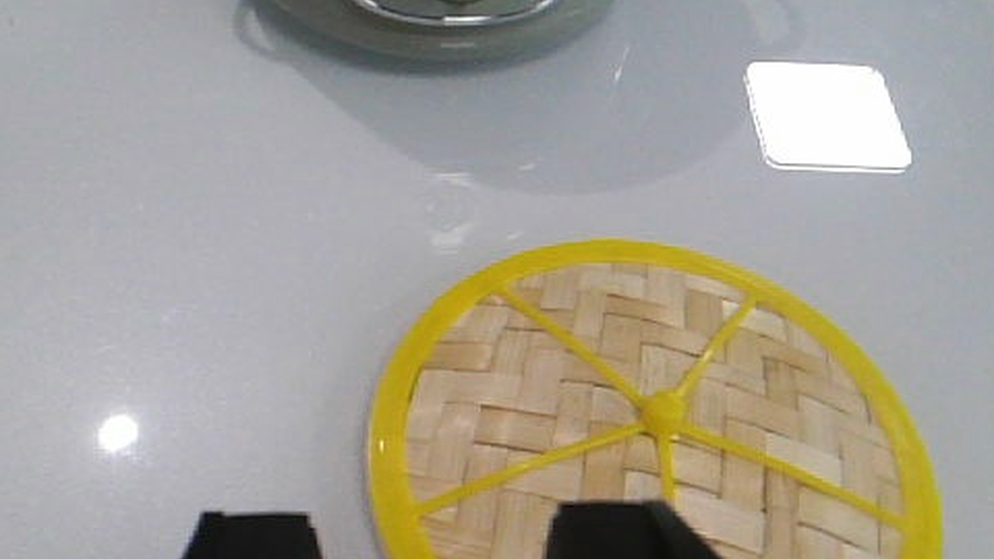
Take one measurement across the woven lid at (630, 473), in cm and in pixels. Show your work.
Actual span: about 21.8 cm
Edge pixels: (376, 511), (915, 431)
Span in pixels = sqrt((915 - 376)^2 + (511 - 431)^2) = 545 px
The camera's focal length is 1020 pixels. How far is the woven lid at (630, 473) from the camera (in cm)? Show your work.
Distance from the camera = focal length * actual span / span in pixels = 1020 * 21.8 / 545 = 40.8 cm
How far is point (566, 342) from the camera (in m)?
0.42
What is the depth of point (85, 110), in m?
0.53
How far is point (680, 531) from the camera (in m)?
0.10
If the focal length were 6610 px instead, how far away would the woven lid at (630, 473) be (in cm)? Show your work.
Distance from the camera = focal length * actual span / span in pixels = 6610 * 21.8 / 545 = 264.4 cm
